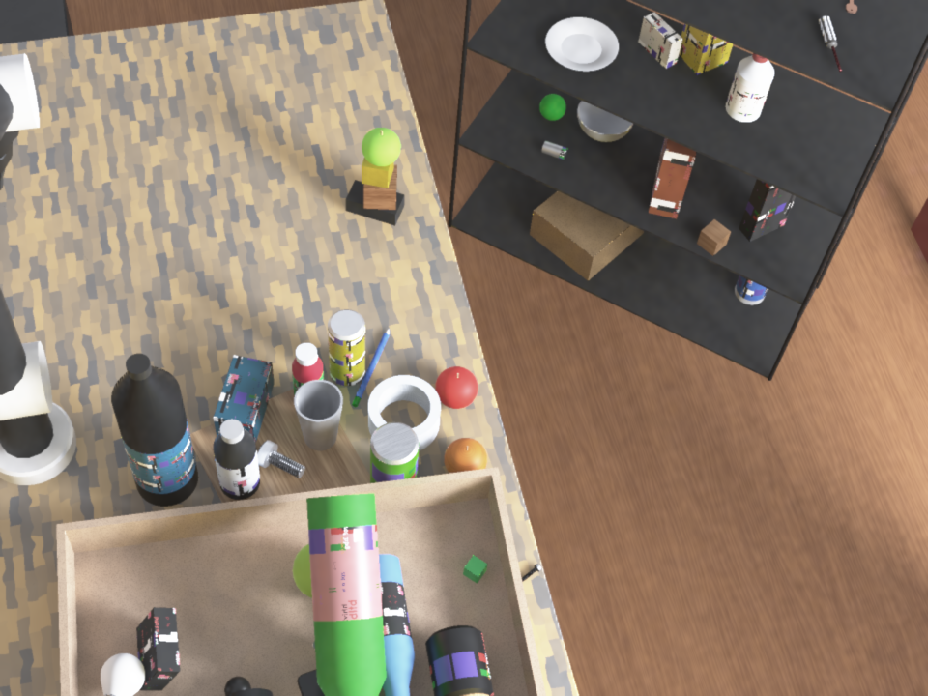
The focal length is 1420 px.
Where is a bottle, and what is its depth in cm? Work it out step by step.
Position in the image: (236, 461)
Edge pixels: (216, 462), (256, 456)
Size in the image = √((256 − 216)² + (462 − 456)²) = 40 px
True size ≈ 5.4 cm
Depth = focal length × true size / size in the image = 1420 × 5.4 / 40 = 191.7 cm
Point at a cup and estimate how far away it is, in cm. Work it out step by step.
Position in the image: (319, 406)
Edge pixels: (298, 415), (339, 415)
Size in the image = 339 − 298 = 41 px
True size ≈ 5.9 cm
Depth = focal length × true size / size in the image = 1420 × 5.9 / 41 = 204.3 cm
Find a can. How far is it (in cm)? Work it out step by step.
Position in the image: (346, 347)
Edge pixels: (329, 348), (364, 348)
Size in the image = 364 − 329 = 35 px
True size ≈ 5.1 cm
Depth = focal length × true size / size in the image = 1420 × 5.1 / 35 = 206.9 cm
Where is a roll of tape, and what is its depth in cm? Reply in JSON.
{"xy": [408, 392], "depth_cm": 209.3}
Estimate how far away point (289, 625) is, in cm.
191.1
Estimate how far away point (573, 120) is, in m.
3.08
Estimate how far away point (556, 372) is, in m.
3.08
